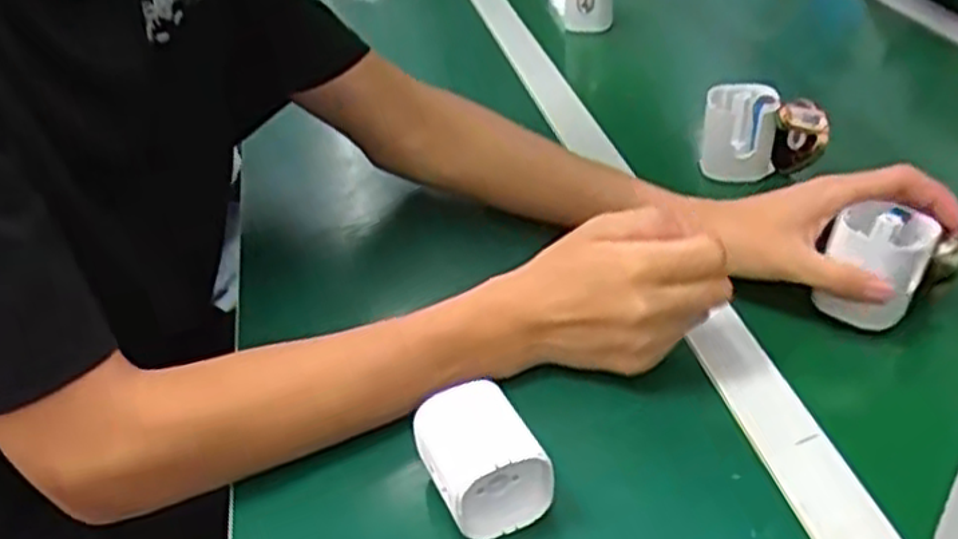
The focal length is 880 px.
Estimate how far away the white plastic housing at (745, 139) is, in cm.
71.7
